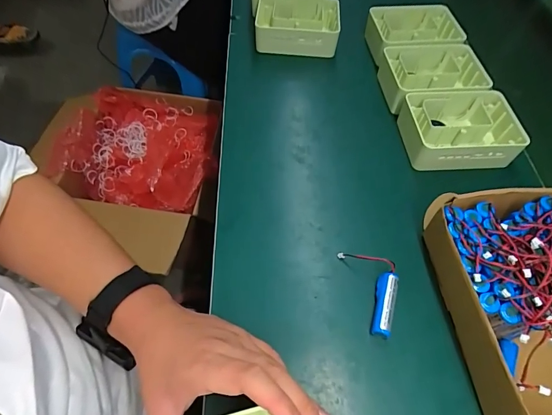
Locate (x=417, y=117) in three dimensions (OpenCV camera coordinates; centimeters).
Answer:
(20.5, -13.0, 52.6)

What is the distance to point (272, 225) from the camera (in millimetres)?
465

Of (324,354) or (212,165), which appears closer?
(324,354)

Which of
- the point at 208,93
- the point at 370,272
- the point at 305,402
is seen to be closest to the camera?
the point at 305,402

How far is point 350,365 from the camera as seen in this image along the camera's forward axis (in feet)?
1.214

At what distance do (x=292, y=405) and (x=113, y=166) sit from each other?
0.933 metres

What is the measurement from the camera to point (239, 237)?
0.466 metres

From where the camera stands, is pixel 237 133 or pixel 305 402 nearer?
pixel 305 402

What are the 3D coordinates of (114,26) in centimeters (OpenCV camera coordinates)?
(-52.1, -58.4, 115.7)

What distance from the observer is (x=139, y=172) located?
980mm

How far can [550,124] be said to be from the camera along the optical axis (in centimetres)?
124.9

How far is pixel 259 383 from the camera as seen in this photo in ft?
0.866

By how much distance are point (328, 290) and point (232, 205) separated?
0.568 feet

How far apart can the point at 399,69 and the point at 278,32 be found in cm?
20.5

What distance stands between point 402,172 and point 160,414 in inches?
16.15

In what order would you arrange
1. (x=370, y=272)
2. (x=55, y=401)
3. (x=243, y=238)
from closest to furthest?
1. (x=55, y=401)
2. (x=370, y=272)
3. (x=243, y=238)

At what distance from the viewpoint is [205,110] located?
110.7cm

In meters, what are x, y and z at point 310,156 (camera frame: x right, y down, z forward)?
(0.049, -0.073, 0.518)

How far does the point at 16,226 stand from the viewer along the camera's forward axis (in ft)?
1.179

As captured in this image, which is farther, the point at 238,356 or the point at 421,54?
the point at 421,54

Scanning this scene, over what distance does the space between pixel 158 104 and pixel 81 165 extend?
28.0cm

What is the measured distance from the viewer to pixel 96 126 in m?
1.056

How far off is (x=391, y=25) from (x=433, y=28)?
0.073m
